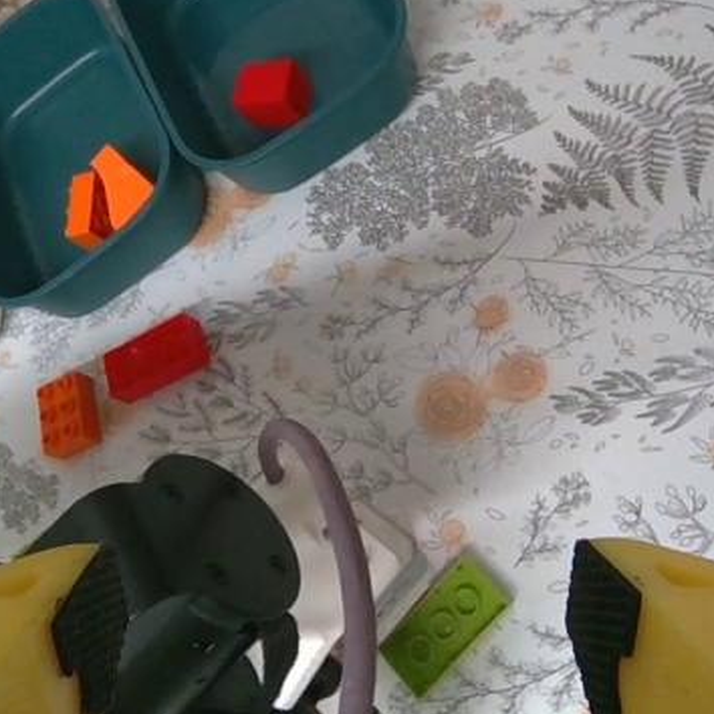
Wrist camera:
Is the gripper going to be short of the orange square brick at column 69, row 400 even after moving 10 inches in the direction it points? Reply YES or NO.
YES

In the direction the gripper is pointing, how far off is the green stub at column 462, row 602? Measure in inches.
8.3

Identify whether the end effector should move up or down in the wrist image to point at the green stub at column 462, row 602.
down

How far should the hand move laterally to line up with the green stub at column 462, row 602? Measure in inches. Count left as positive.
-2.4

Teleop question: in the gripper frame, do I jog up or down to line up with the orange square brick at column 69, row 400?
down

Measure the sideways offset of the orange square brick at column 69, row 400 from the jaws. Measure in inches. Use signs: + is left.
6.7

